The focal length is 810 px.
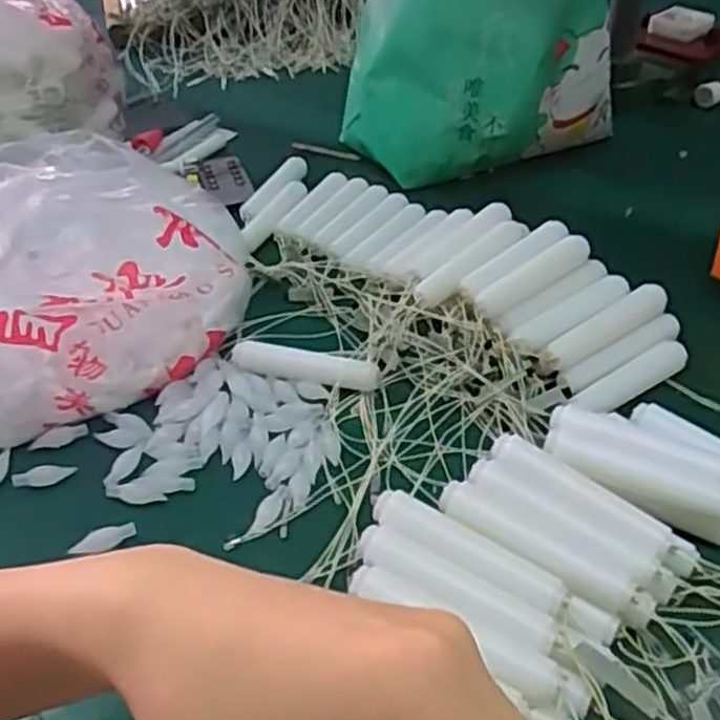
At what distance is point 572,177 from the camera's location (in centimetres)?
67.5

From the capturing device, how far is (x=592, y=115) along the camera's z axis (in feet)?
2.23

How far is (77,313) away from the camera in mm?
472

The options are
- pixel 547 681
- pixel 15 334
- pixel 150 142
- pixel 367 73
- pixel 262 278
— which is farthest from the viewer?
pixel 150 142

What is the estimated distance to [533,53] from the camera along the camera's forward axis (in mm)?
591

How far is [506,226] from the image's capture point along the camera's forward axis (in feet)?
1.76

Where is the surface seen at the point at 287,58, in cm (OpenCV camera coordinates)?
(-8.4, -35.0, 91.7)

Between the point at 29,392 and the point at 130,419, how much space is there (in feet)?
0.19

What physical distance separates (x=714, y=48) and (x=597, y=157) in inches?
7.38

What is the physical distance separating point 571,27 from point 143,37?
1.877 feet

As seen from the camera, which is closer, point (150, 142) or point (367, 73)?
point (367, 73)

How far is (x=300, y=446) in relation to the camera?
1.499ft

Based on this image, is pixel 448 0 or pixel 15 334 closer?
pixel 15 334

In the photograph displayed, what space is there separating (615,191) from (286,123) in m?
0.33

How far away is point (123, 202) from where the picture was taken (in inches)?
19.20

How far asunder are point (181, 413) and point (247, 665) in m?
0.30

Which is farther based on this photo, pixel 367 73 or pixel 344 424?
pixel 367 73

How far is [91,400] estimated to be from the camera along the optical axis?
1.557 ft

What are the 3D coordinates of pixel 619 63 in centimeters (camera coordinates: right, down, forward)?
(23.5, -27.0, 72.9)

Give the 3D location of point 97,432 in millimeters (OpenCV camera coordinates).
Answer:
(-155, 42, 475)

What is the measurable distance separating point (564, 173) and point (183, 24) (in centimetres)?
54.1

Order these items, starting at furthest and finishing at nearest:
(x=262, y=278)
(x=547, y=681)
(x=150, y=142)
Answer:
1. (x=150, y=142)
2. (x=262, y=278)
3. (x=547, y=681)

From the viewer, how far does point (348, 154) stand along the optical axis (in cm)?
72.9
